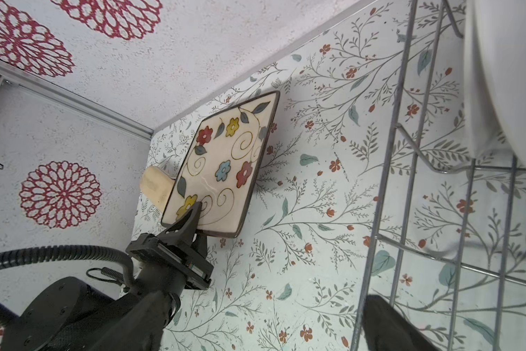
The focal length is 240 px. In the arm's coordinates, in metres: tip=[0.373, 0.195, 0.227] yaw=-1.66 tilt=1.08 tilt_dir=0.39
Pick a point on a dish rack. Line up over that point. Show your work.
Dish rack: pixel (471, 167)
Where the gripper would land: (397, 296)
Gap right in the image ≈ 0.089 m
Gap up in the image ≈ 0.099 m
Image right, in the arm's axes = (cos(yaw), sin(yaw)) = (cos(-1.66), sin(-1.66)) = (-0.089, -0.996)
Image up, in the arm's axes = (-sin(yaw), cos(yaw)) = (0.996, -0.089)
Move = gap right × image right + gap up × image up = 0.089 × (-0.089, -0.996) + 0.099 × (0.996, -0.089) = (0.091, -0.097) m
Target = tip + move = (0.373, 0.195) + (0.091, -0.097) = (0.464, 0.098) m
Length of the move = √(0.091² + (-0.097)²) = 0.133 m
Lined up to begin with (within 0.02 m)? 0.133 ≥ 0.02, so no
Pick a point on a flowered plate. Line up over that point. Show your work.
Flowered plate: pixel (221, 163)
Where the gripper would land: (397, 296)
Gap right in the image ≈ -0.204 m
Gap up in the image ≈ 0.184 m
Image right, in the arm's axes = (cos(yaw), sin(yaw)) = (cos(-1.66), sin(-1.66)) = (-0.089, -0.996)
Image up, in the arm's axes = (-sin(yaw), cos(yaw)) = (0.996, -0.089)
Move = gap right × image right + gap up × image up = -0.204 × (-0.089, -0.996) + 0.184 × (0.996, -0.089) = (0.201, 0.187) m
Target = tip + move = (0.373, 0.195) + (0.201, 0.187) = (0.574, 0.382) m
Length of the move = √(0.201² + 0.187²) = 0.275 m
Lined up to begin with (within 0.02 m)? 0.275 ≥ 0.02, so no
